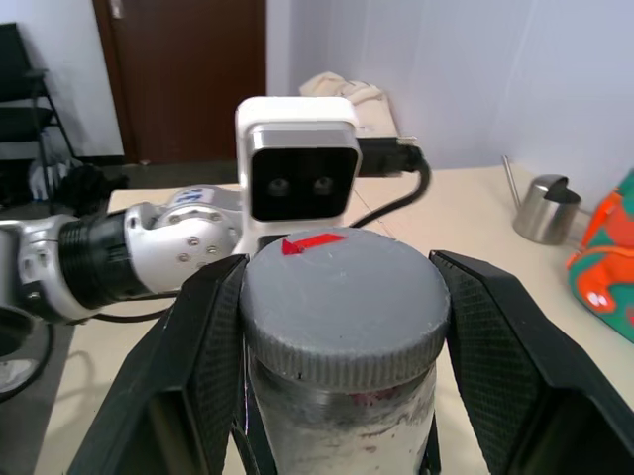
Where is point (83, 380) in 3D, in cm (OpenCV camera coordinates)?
(-19.3, 12.2, 33.2)

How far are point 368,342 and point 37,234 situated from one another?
0.225 metres

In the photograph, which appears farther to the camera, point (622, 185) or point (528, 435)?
point (622, 185)

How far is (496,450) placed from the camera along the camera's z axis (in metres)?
0.069

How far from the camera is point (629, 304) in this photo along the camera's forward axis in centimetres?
40.5

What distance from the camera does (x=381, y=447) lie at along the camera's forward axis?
0.286 ft

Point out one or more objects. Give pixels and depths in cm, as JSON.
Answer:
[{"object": "lid", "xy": [341, 307], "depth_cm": 8.1}]

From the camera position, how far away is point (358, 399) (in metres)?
0.076

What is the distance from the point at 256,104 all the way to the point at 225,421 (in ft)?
0.359

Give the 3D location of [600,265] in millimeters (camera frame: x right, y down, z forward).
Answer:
(325, 32, 433)

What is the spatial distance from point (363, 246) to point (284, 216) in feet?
0.212

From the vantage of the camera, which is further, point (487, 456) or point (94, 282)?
point (94, 282)

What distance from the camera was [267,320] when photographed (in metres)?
0.079

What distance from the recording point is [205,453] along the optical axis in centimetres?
6.5

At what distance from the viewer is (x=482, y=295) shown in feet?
0.246

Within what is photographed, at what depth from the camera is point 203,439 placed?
6.4 centimetres

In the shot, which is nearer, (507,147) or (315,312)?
(315,312)

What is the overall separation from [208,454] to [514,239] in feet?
2.006
